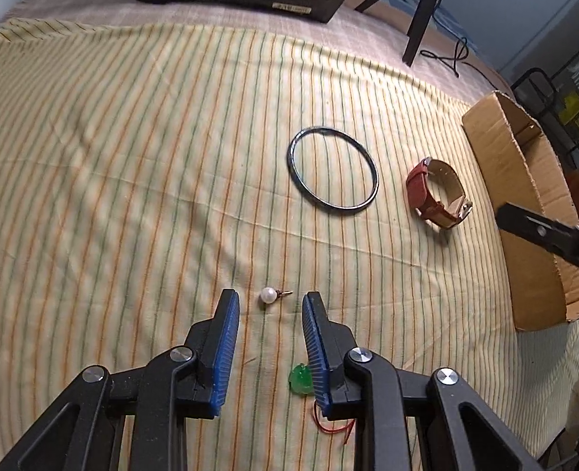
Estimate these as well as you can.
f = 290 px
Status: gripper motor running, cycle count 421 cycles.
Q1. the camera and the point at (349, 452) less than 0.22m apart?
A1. yes

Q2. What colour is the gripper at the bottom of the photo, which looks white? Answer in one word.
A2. Black

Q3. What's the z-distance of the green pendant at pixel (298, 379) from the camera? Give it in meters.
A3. 0.146m

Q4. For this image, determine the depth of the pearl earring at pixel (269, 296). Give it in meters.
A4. 0.153m

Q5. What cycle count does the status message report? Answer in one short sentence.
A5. The status message reports 421 cycles.

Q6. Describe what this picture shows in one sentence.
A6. A black robotic gripper is open over a striped cloth with a few small items on it, including a pearl stud, a black ring-shaped band and a dark red cuff-like item, with a cardboard box off to the side.

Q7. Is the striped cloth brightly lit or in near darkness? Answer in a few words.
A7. Brightly lit

